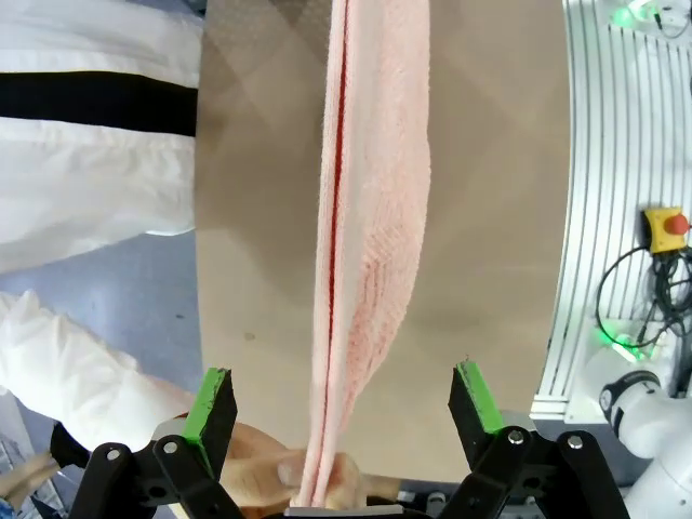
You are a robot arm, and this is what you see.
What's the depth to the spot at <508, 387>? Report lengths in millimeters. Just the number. 588
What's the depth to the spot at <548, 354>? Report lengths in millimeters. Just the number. 697
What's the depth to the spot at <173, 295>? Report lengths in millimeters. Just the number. 1718
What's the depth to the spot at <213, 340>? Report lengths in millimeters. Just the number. 678
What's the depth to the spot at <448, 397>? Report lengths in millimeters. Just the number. 611
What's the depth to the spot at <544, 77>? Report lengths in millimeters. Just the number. 482
